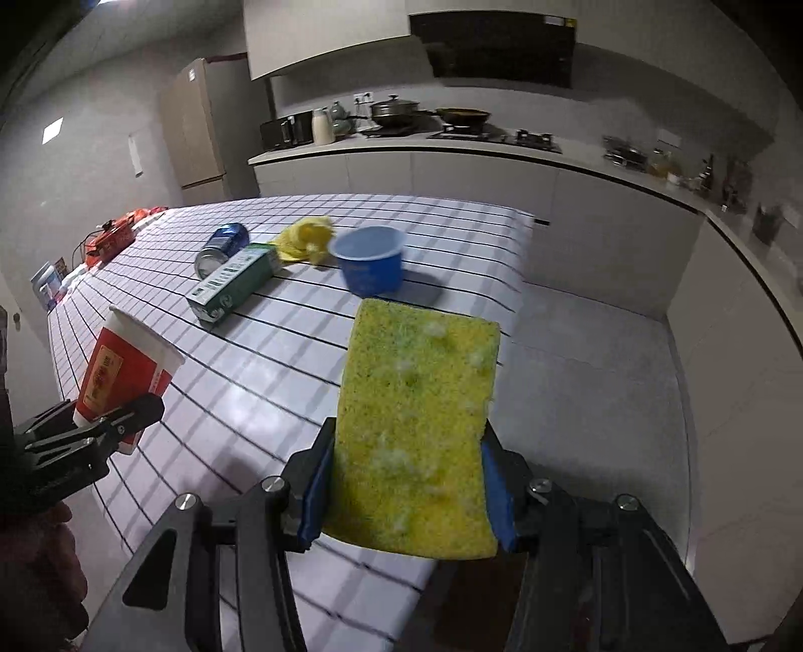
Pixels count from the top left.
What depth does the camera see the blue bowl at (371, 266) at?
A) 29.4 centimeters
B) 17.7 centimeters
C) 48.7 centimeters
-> A
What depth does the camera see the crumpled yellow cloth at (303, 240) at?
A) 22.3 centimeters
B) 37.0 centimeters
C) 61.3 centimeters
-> B
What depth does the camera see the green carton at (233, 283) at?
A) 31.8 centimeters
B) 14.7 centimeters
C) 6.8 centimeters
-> A
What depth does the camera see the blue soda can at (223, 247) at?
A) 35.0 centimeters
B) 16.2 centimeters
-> A
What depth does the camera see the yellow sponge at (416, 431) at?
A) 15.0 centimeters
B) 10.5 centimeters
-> B
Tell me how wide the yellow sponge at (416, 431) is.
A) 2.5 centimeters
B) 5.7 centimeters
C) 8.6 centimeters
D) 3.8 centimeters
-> B
